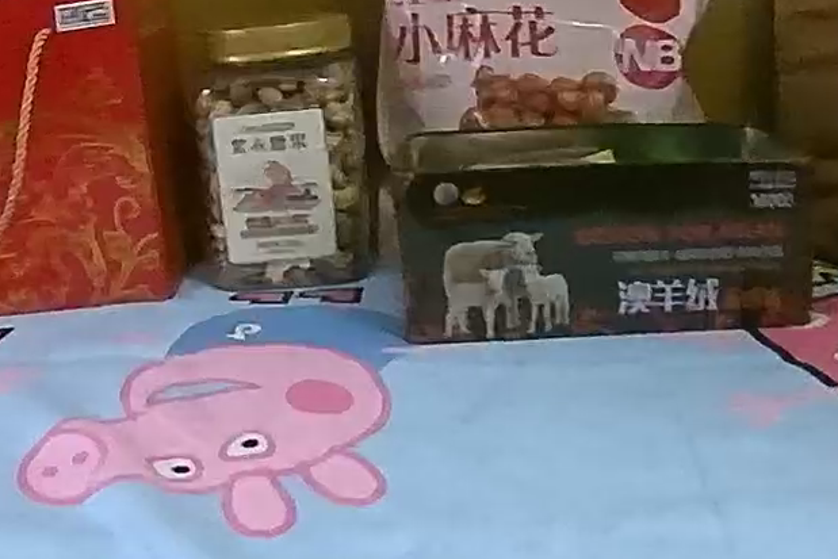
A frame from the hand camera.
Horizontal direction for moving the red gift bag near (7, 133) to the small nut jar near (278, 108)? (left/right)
Right
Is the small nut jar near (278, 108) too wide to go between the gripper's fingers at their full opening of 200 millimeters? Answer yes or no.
No
